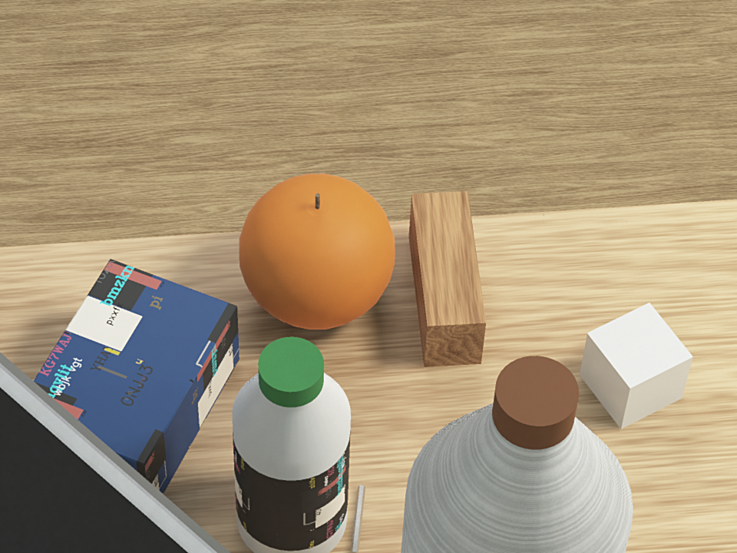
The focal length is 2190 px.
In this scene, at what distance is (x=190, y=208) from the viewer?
7.474 feet

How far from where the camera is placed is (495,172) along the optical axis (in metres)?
2.317

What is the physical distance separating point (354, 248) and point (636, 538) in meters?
0.205

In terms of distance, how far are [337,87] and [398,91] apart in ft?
0.217

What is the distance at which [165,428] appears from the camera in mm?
1075

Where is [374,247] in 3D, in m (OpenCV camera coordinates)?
(0.003, -0.015, 1.128)

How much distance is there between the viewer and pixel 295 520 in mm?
1052

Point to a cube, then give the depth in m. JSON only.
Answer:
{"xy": [635, 365], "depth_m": 1.118}

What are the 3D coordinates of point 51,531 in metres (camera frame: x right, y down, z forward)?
(-0.138, 0.110, 0.951)

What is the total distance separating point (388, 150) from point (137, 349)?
4.098 ft

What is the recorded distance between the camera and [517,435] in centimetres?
78.2

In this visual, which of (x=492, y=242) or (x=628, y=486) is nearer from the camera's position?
(x=628, y=486)

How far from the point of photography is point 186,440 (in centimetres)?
111.6

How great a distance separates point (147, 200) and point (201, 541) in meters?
1.400

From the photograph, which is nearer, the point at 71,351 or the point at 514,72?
the point at 71,351

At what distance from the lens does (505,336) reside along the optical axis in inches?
46.19

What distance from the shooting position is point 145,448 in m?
1.068

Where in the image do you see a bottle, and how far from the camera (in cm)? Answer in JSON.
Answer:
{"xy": [291, 452], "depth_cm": 100.8}
